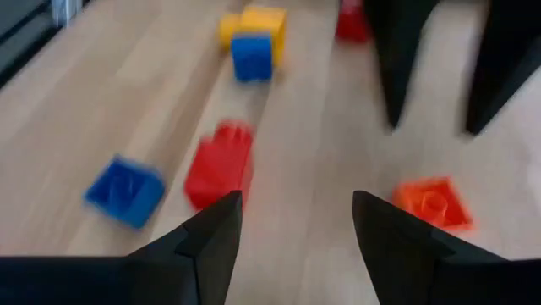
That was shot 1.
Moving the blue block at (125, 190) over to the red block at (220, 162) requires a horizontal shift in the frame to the right.
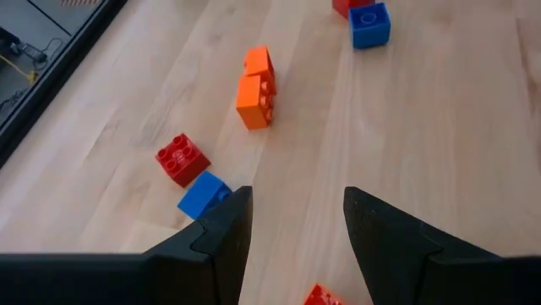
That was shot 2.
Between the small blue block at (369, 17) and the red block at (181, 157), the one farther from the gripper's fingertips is the small blue block.
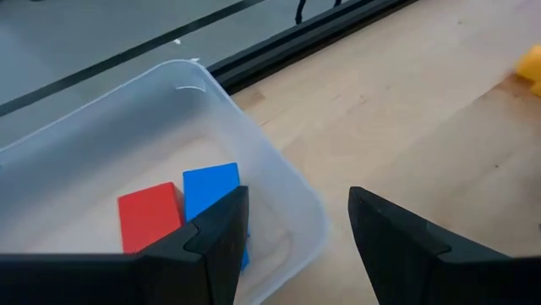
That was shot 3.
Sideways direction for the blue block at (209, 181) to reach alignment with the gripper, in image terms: right.
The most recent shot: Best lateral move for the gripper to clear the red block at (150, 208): right.
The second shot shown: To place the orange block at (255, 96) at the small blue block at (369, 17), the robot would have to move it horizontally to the right in the image.
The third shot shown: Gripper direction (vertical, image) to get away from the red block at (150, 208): up.
